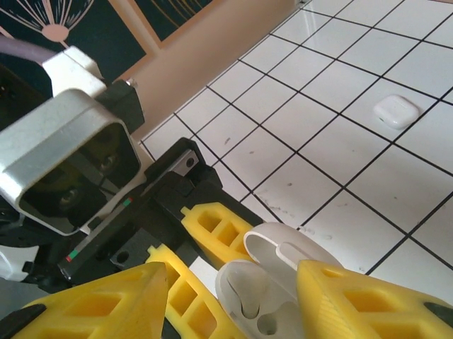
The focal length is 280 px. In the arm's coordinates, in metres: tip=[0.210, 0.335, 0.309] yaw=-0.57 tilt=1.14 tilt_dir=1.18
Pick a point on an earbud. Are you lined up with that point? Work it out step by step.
Earbud: pixel (248, 279)
Where the gripper would land if lowered vertically: (248, 287)
Offset right in the image ≈ 0.000 m
Offset up in the image ≈ 0.004 m
Image right, in the arm's axes = (cos(yaw), sin(yaw)) = (cos(-0.57), sin(-0.57)) = (0.842, -0.540)
Image up, in the arm's axes = (-sin(yaw), cos(yaw)) = (0.540, 0.842)
Move = offset right · image right + offset up · image up = 0.000 · (0.842, -0.540) + 0.004 · (0.540, 0.842) = (0.002, 0.003) m
Goal = tip + move = (0.210, 0.335) + (0.002, 0.003) = (0.212, 0.338) m
Length of the move = √(0.002² + 0.003²) = 0.004 m
Lined up (within 0.02 m)? 0.004 < 0.02, so yes
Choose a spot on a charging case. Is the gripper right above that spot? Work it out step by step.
Charging case: pixel (277, 246)
Where the gripper would land if lowered vertically: (248, 287)
Offset right in the image ≈ 0.015 m
Offset up in the image ≈ 0.011 m
Image right, in the arm's axes = (cos(yaw), sin(yaw)) = (cos(-0.57), sin(-0.57)) = (0.842, -0.540)
Image up, in the arm's axes = (-sin(yaw), cos(yaw)) = (0.540, 0.842)
Move = offset right · image right + offset up · image up = 0.015 · (0.842, -0.540) + 0.011 · (0.540, 0.842) = (0.019, 0.001) m
Goal = tip + move = (0.210, 0.335) + (0.019, 0.001) = (0.229, 0.336) m
Length of the move = √(0.019² + 0.001²) = 0.019 m
Lined up (within 0.02 m)? 0.019 < 0.02, so yes
